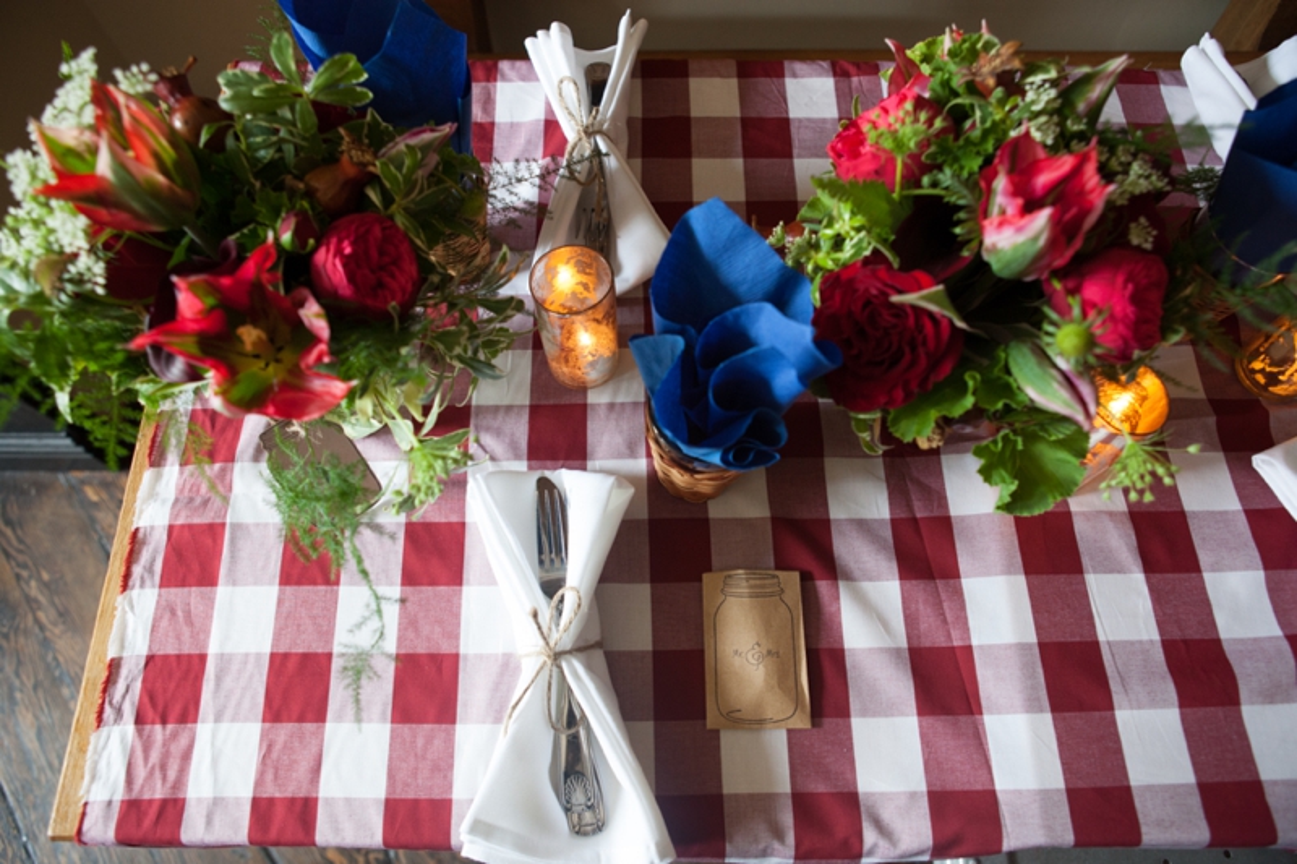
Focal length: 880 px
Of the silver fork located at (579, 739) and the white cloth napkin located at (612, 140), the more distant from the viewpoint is the white cloth napkin.
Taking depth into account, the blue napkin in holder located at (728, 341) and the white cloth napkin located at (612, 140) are 21.1 centimetres apart.
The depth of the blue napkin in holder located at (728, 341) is 42.7 centimetres.
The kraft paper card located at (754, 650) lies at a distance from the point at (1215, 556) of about 28.3 centimetres.
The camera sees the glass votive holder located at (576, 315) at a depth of 48.3 centimetres.
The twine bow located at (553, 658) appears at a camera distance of 48.1 centimetres.
